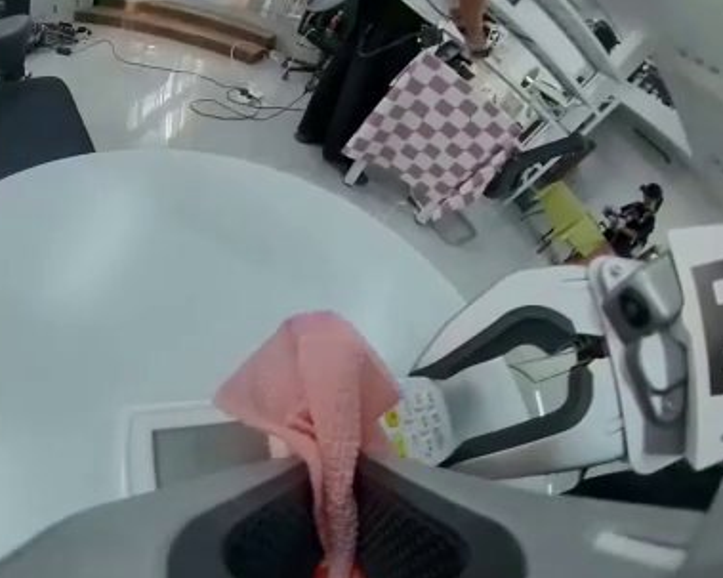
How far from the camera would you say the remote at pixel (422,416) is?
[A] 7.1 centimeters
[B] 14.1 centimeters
B
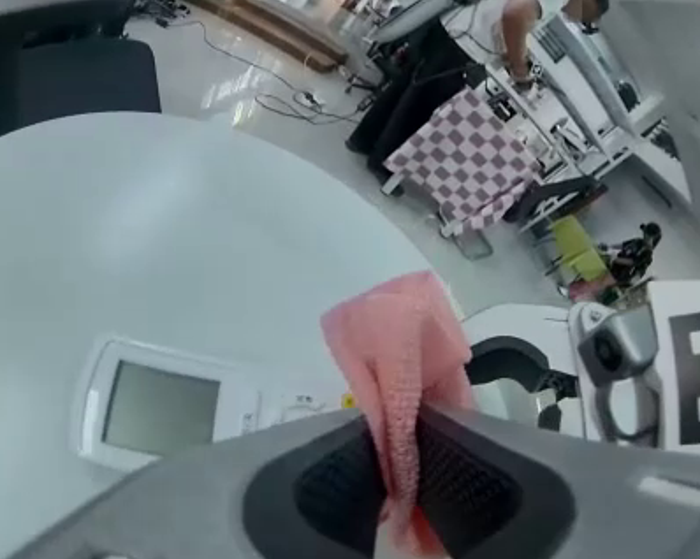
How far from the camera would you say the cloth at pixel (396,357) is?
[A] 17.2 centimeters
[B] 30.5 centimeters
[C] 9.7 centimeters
C
